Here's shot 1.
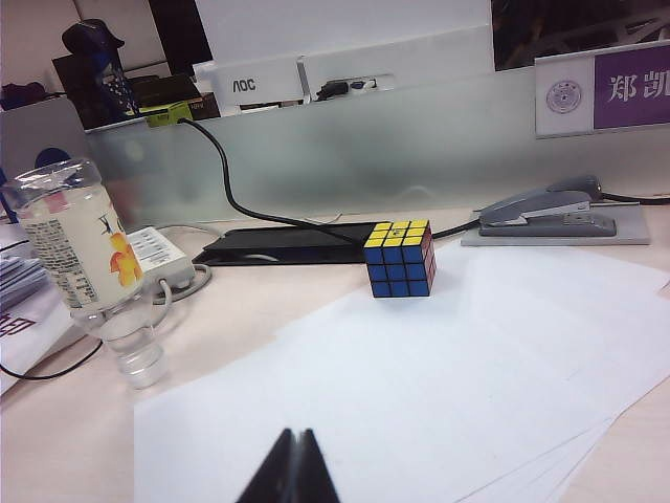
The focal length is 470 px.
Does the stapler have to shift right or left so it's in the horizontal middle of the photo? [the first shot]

Left

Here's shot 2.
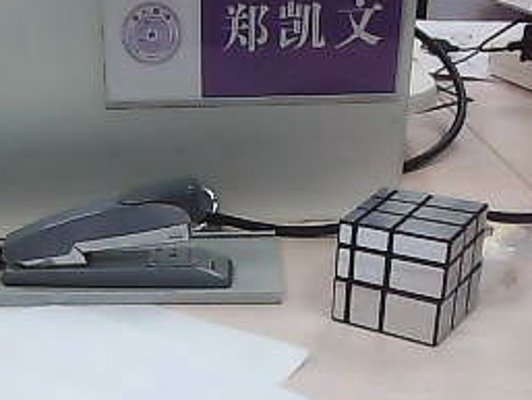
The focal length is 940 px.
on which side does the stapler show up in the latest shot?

Left

